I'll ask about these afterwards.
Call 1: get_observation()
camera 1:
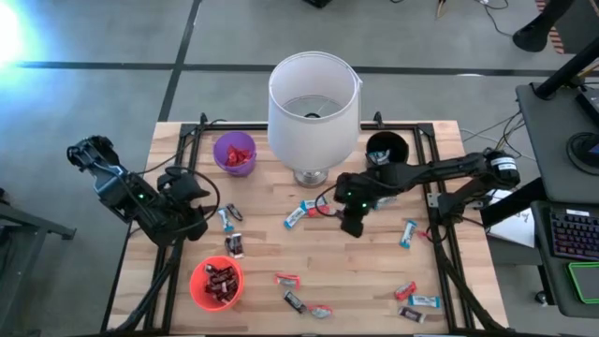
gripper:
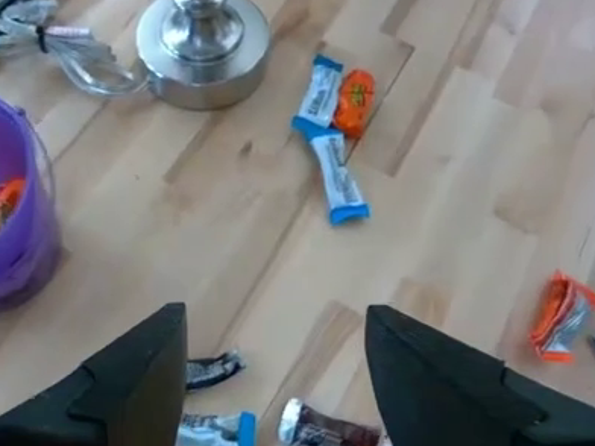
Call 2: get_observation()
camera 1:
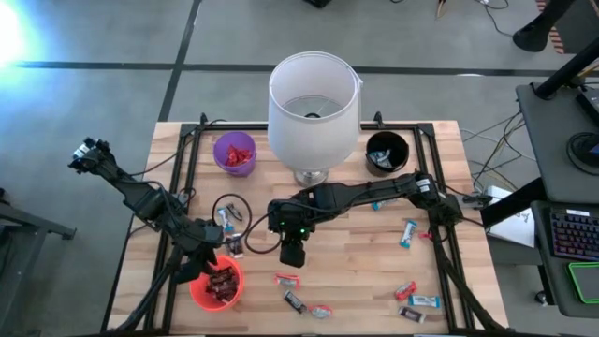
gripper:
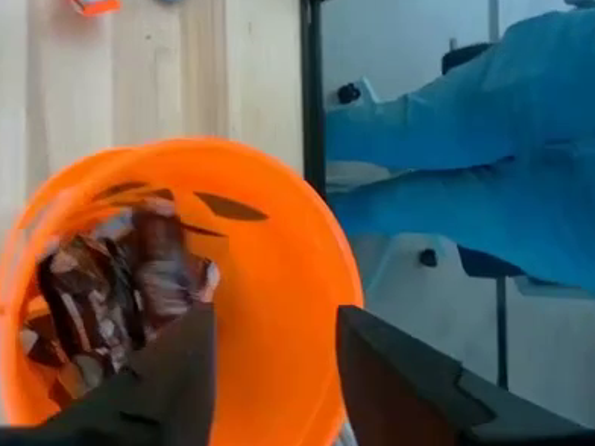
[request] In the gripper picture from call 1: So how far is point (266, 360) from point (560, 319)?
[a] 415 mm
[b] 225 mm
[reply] b
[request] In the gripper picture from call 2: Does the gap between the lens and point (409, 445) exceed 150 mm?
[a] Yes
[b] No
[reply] b
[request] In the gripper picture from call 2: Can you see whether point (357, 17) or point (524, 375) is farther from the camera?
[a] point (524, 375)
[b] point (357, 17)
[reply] a
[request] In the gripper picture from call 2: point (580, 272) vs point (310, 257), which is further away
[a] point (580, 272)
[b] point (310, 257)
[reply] a
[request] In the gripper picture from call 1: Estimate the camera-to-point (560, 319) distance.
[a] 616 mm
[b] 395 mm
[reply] b
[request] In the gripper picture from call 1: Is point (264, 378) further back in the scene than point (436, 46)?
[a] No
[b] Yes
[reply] a
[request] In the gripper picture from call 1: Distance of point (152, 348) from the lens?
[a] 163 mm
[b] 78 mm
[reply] b
